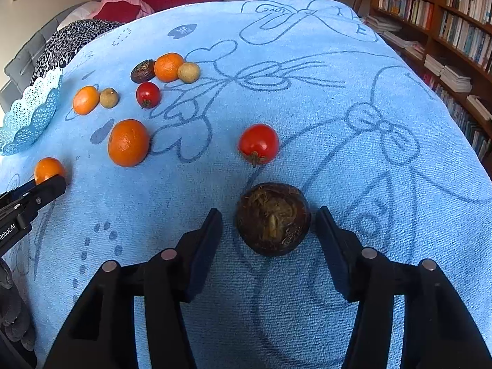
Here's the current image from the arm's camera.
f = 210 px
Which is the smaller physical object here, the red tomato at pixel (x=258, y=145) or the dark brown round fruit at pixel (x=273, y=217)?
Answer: the red tomato
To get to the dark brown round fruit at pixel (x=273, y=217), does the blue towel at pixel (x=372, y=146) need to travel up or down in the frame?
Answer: down
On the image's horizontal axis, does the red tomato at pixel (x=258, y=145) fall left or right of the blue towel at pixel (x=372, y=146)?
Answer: left
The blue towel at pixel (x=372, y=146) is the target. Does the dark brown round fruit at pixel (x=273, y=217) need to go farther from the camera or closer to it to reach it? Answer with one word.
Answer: farther
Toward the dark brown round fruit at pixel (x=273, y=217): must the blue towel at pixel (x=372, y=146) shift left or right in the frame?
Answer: left
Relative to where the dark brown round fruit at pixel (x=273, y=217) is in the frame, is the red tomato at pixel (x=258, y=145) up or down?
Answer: up
